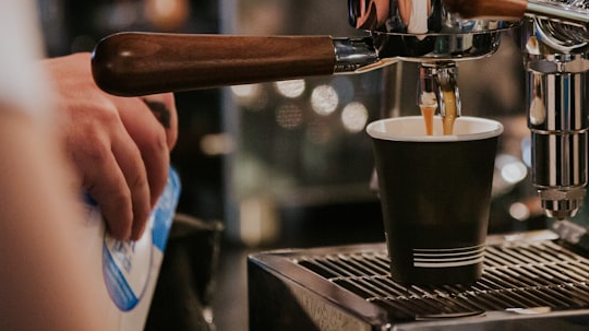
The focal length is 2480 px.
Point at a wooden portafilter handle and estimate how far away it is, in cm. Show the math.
Position in the image: (205, 60)
Edges: (91, 64), (335, 55)
Size in pixels = sqrt((335 - 91)**2 + (64 - 55)**2) = 244 px
Real size ~ 13.0 cm
Distance from the camera = focal length * real size / size in pixels = 2480 * 13.0 / 244 = 132.1 cm
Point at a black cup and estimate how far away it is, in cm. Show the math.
Position in the image: (435, 198)
Edges: (435, 121), (436, 286)
Size in pixels = sqrt((436 - 435)**2 + (286 - 121)**2) = 165 px
Real size ~ 9.1 cm
Distance from the camera = focal length * real size / size in pixels = 2480 * 9.1 / 165 = 136.8 cm
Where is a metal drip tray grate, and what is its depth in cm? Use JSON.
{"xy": [494, 287], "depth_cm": 141.8}
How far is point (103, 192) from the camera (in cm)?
131.9
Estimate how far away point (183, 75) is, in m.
1.310
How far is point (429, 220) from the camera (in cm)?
137.0
